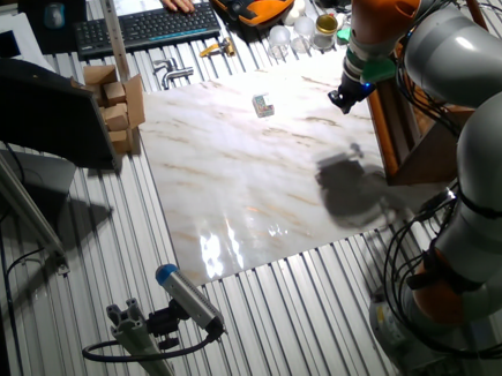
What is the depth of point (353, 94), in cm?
124.4
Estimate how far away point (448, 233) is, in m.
0.935
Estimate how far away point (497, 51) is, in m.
0.815
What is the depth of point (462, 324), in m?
0.976
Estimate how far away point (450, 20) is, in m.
0.860
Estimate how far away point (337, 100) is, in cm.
125.6
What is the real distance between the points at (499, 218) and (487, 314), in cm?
24.9
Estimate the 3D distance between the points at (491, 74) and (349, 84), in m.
0.427
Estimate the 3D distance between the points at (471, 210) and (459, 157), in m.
0.117
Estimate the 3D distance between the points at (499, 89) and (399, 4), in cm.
25.1
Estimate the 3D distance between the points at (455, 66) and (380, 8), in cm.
20.4
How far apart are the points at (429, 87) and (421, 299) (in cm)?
39.4
